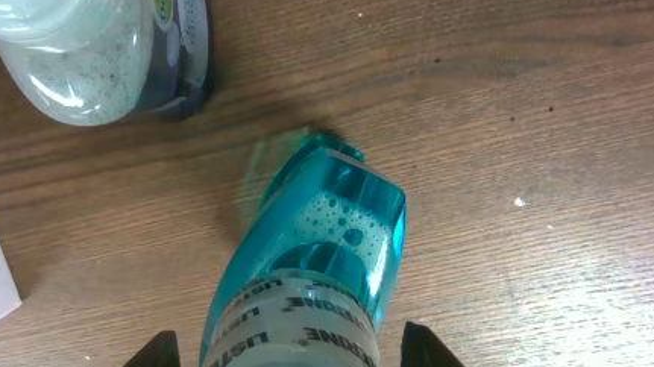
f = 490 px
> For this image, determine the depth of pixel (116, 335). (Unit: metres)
The depth is 0.251 m.
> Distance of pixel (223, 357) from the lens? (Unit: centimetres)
The camera is 7.7 cm from pixel (223, 357).
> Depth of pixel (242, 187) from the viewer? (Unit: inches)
Pixel (242, 187) sits about 9.5 in away.
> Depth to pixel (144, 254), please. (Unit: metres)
Somewhere near 0.245 m.
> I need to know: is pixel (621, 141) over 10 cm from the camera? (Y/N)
Y.
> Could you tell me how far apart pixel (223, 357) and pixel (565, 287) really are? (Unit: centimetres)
Roughly 22.0 cm.
